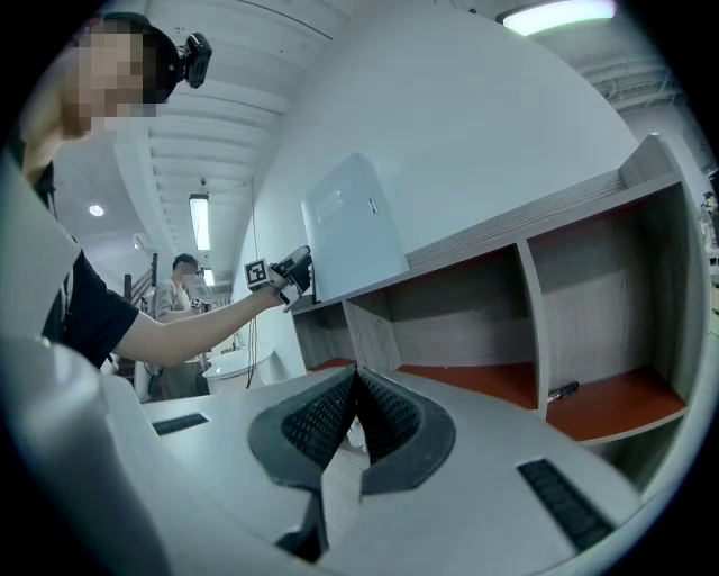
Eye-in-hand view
Judging by depth only, is point 467,195 nearer to the viewer than point 379,392? True or false? -> False
closer one? point 261,146 / point 293,182 -> point 293,182
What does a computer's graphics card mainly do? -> It produces the images that are shown on the screen.
Can you tell if the point seen at 348,231 is more than 80 centimetres away from the camera? True or false? -> False
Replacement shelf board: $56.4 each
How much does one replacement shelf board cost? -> One replacement shelf board costs $56.4.
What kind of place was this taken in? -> It was taken indoors, in a room with white walls and bright ceiling lights.
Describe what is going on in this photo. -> A person in a dark short-sleeved top and a cap with a camera on it is reaching out with a hand-held device beside a flat, pale panel-like object on top of a wooden shelf unit. Another person stands further back in the room. The dark-lined jaws of a gripper fill the bottom of the view.
Estimate how far from the lens point 356,261 is. (in centimetres) -> 37.3
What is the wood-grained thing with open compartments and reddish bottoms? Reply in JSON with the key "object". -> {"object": "shelf unit"}
